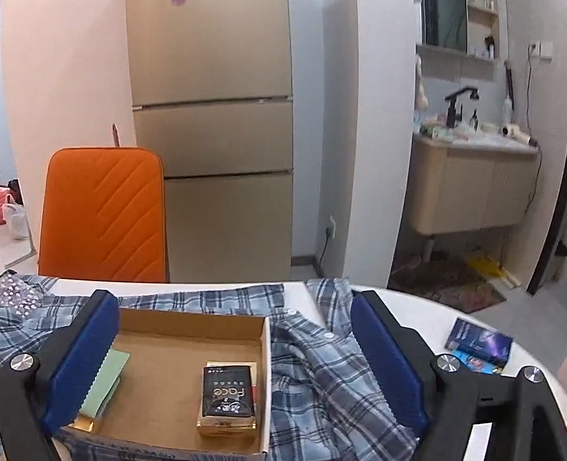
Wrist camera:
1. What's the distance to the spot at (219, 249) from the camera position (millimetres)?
about 1200 mm
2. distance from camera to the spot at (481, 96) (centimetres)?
about 158.5 cm
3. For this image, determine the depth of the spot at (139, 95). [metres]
about 0.920 m
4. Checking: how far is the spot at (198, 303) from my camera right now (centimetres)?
about 47.5 cm
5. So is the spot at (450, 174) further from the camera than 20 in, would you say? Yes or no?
yes
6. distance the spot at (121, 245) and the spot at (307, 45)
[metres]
about 1.255 m
